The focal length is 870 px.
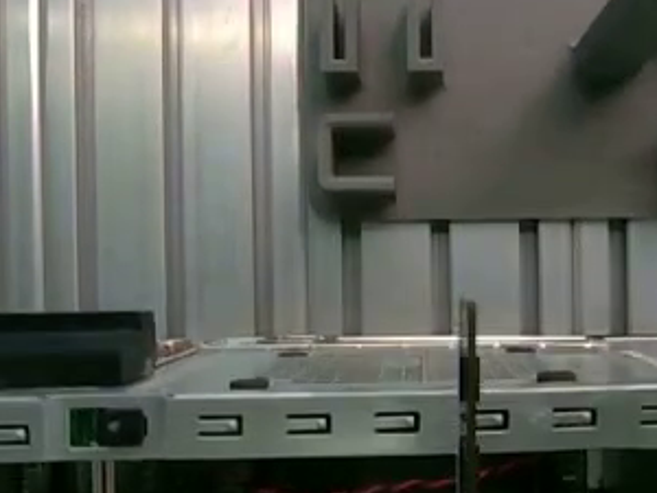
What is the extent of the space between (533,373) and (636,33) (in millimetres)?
135

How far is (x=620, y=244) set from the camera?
37.8cm

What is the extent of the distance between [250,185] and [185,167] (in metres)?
0.030

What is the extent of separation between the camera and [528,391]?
211 millimetres

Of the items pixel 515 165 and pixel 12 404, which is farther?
pixel 515 165

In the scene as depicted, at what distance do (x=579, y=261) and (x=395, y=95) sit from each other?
109 millimetres

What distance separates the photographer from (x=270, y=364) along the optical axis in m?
0.291

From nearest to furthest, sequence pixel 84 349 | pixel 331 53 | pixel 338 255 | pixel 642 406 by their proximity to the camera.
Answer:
1. pixel 642 406
2. pixel 84 349
3. pixel 331 53
4. pixel 338 255

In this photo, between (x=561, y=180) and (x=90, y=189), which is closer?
(x=561, y=180)

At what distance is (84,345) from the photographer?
0.249 meters

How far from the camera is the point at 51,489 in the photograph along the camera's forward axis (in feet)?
1.243

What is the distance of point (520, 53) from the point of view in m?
0.376

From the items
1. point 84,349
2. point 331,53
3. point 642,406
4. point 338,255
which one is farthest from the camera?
point 338,255

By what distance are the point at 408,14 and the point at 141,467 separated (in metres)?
0.216

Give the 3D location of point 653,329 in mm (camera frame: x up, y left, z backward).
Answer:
(-37, -144, -371)

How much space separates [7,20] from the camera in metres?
0.405

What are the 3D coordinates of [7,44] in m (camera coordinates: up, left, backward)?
(0.089, 0.142, -0.404)

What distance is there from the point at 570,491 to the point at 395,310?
109 mm

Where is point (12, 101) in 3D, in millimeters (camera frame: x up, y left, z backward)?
(64, 140, -403)

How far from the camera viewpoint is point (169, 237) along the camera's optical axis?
15.48 inches

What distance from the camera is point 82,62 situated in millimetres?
402

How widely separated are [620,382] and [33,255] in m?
0.275

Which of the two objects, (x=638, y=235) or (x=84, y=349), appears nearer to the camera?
(x=84, y=349)
